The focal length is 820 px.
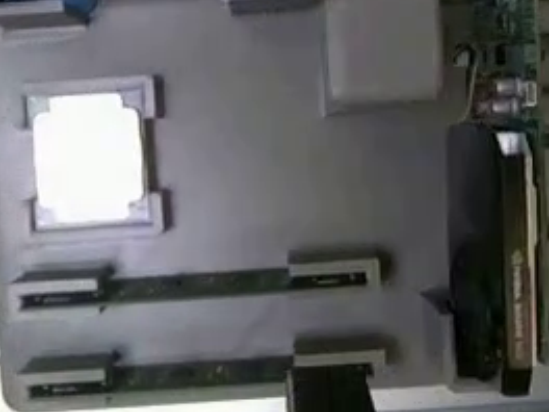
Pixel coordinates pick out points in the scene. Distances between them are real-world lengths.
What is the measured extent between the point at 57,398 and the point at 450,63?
20.7cm

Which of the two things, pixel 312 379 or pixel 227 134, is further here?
pixel 227 134

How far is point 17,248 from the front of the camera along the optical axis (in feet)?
1.121

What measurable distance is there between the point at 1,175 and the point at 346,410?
24.8cm

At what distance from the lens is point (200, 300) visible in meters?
0.344

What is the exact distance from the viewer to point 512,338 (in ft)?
0.905

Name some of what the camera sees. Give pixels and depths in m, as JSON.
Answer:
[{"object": "ram", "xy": [194, 373], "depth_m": 0.347}]

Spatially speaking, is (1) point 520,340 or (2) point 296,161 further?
(2) point 296,161

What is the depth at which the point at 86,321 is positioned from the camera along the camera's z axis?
1.132 feet

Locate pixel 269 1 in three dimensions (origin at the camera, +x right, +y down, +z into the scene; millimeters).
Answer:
(-2, -79, 309)

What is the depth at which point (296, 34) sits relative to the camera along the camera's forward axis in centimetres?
33.6

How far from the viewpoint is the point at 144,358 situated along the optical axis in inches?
13.65

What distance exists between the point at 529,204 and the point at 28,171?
0.651ft

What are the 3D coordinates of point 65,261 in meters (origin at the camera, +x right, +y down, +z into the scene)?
(-0.087, 0.022, 0.341)

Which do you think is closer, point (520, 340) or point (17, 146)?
point (520, 340)

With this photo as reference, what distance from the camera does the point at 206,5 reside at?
1.096 feet

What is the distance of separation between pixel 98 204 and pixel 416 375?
5.88 inches

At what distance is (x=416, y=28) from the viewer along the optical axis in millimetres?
200
